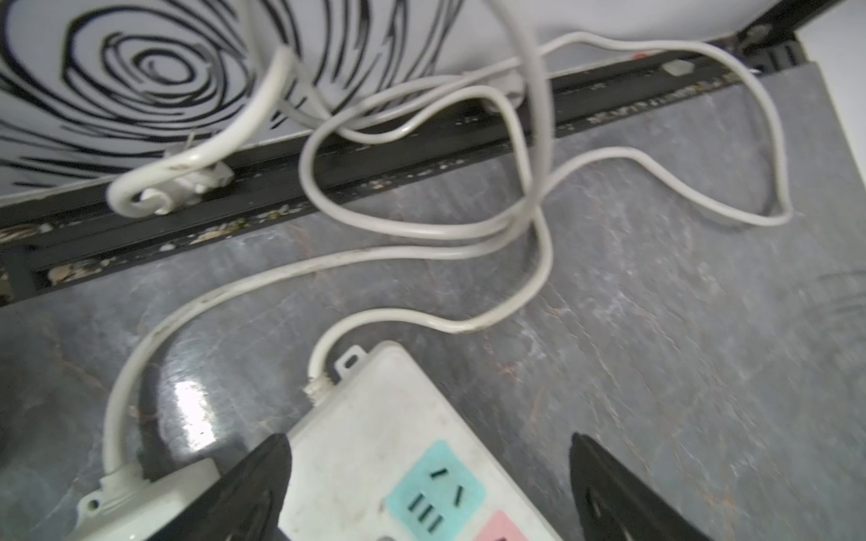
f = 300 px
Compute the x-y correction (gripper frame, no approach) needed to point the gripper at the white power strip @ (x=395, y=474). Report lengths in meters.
Left: 0.015 meters, then down: 0.045 meters.
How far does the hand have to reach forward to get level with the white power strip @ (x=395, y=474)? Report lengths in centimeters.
Roughly 1.8 centimeters.
